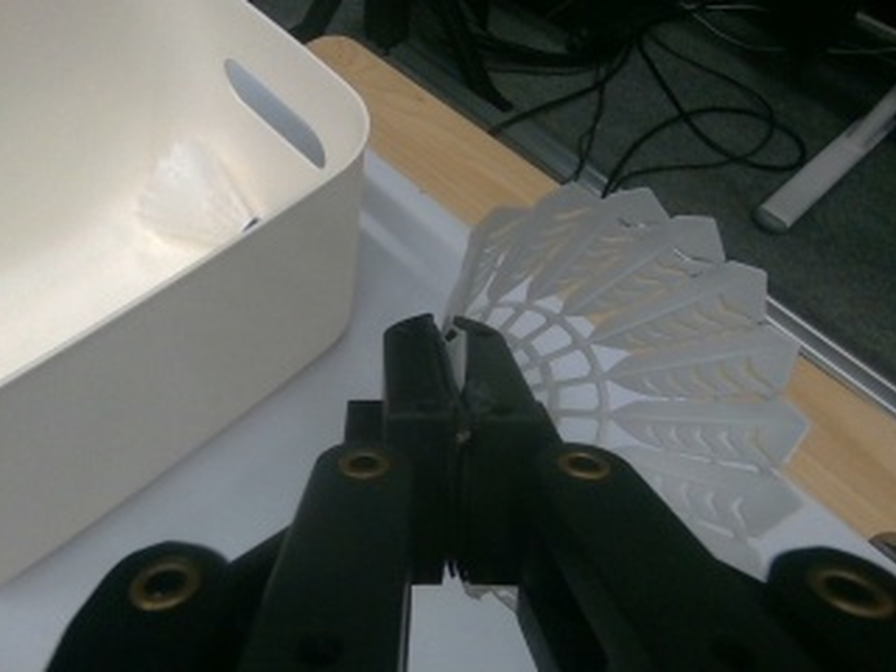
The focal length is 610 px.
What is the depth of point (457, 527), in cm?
8.1
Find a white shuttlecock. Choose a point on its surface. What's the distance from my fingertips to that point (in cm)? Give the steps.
Where the fingertips would meet: pixel (424, 370), depth ≈ 11.2 cm
White shuttlecock: pixel (194, 211), depth ≈ 35.3 cm
Ahead = object depth - fingertip depth = 35.3 - 11.2 = 24.1 cm
Right of the fingertips ≈ -11.4 cm
Down from the fingertips ≈ -7.8 cm
Straight-line distance = √(ahead² + right² + down²) = √(24.1² + (-11.4)² + (-7.8)²) = 27.8 cm
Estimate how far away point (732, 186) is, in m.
1.31
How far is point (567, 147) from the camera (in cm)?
135.6
